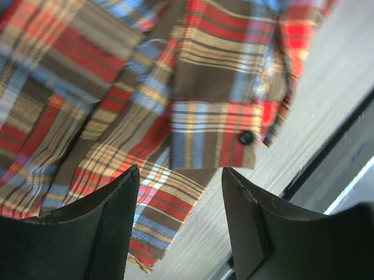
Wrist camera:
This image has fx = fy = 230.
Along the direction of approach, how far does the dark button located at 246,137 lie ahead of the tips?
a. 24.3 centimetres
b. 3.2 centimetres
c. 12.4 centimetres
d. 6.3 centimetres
b. 3.2 centimetres
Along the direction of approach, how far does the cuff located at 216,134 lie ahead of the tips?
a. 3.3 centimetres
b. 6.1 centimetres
a. 3.3 centimetres
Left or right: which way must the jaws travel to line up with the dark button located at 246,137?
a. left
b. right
b. right
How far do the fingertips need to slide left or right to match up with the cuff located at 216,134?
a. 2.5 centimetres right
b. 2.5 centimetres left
a. 2.5 centimetres right
